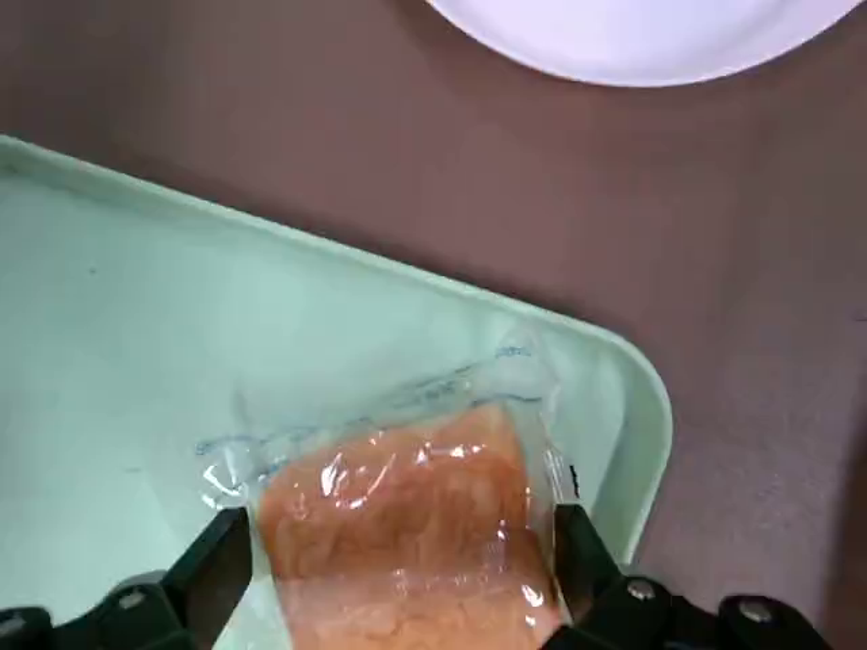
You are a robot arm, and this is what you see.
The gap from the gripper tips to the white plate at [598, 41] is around 0.159 meters.
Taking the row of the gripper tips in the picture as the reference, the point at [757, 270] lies above it.
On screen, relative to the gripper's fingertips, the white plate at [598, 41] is higher.
